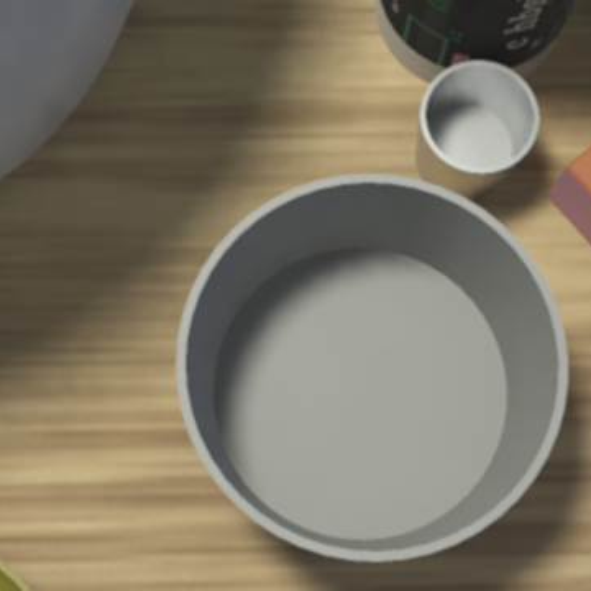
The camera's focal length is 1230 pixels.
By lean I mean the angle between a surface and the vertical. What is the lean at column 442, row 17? 0°
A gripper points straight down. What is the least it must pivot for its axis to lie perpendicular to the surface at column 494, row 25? 90°
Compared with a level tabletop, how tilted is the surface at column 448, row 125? 0°
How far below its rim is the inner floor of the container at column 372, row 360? 2 inches
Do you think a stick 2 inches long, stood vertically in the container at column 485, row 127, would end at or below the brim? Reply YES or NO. NO
